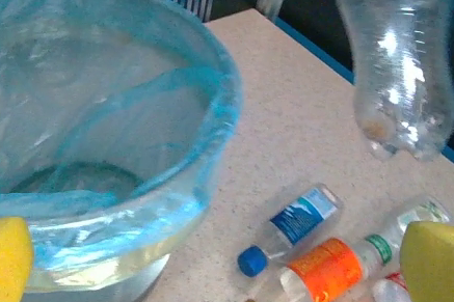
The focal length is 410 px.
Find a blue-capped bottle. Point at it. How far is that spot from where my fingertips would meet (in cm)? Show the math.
Where the fingertips would meet: at (214, 241), depth ≈ 9.3 cm
Blue-capped bottle: at (316, 210), depth ≈ 51.5 cm
Ahead = object depth - fingertip depth = 51.5 - 9.3 = 42.2 cm
Right of the fingertips ≈ 13.6 cm
Down from the fingertips ≈ 11.6 cm
Distance = sqrt(ahead^2 + right^2 + down^2) = sqrt(42.2^2 + 13.6^2 + 11.6^2) = 45.8 cm
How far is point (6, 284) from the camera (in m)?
0.08
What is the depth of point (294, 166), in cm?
63.3
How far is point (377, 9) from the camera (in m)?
0.22
